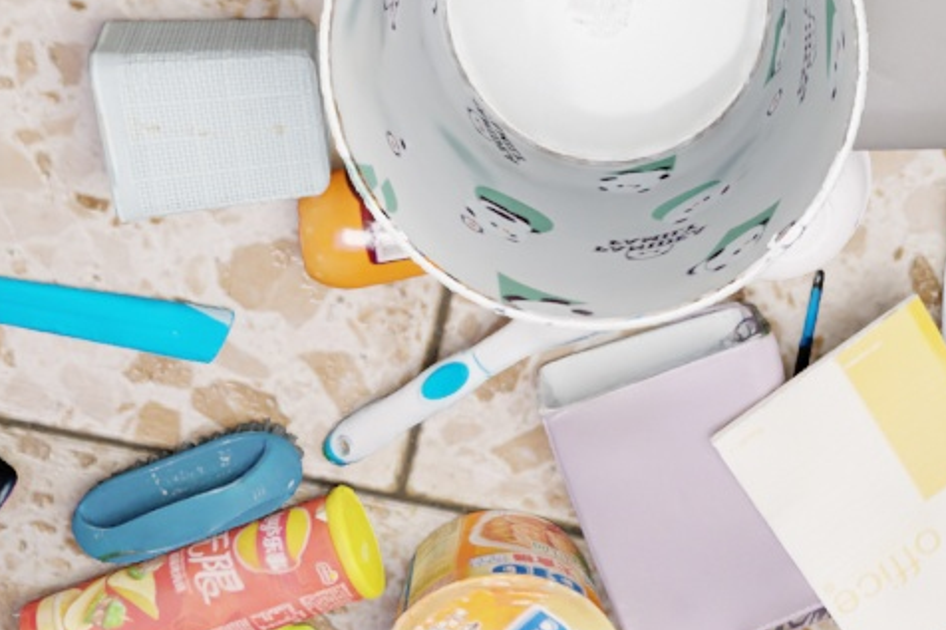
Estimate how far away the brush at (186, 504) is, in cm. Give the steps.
Edge pixels: (74, 537), (302, 452)
Actual span across the view ≈ 14.4 cm
Span in the image = √((302 − 74)² + (537 − 452)²) = 243 px
Focal length ≈ 1820 px
Distance = focal length × actual span / span in the image = 1820 × 14.4 / 243 = 107.9 cm
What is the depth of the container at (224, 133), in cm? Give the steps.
Edge pixels: (97, 119), (325, 121)
Actual span across the view ≈ 12.1 cm
Span in the image = √((325 − 97)² + (121 − 119)²) = 228 px
Distance = focal length × actual span / span in the image = 1820 × 12.1 / 228 = 96.6 cm
